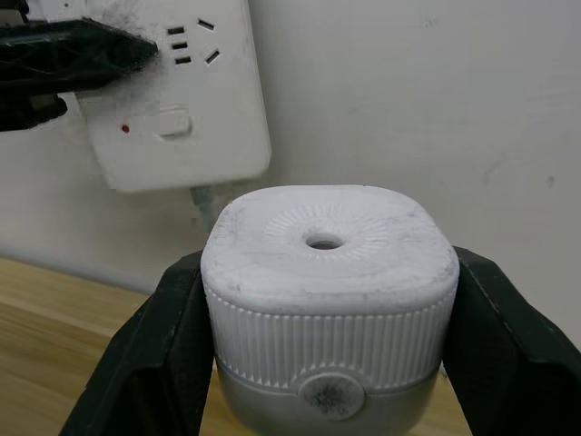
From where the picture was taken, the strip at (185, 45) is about 6.4 in away.
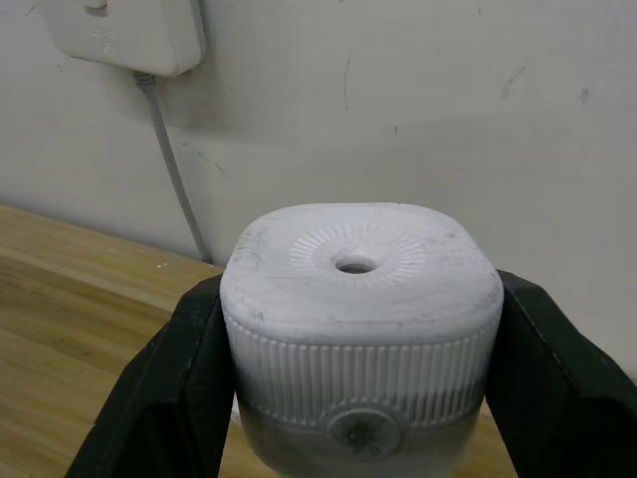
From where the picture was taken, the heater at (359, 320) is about 2.5 in away.
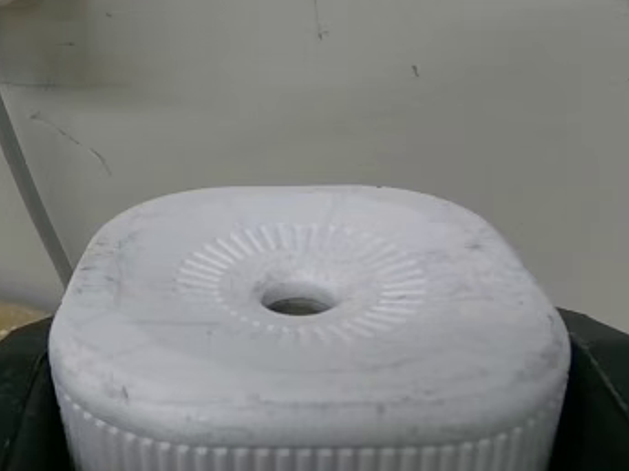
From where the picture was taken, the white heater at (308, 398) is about 2.5 in away.
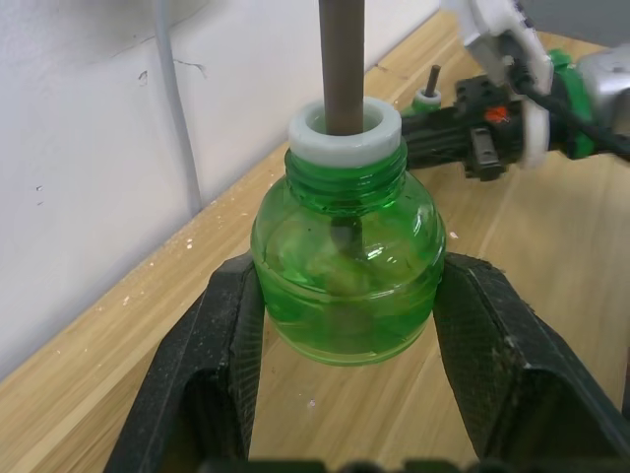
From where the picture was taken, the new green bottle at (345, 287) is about 3.0 in away.
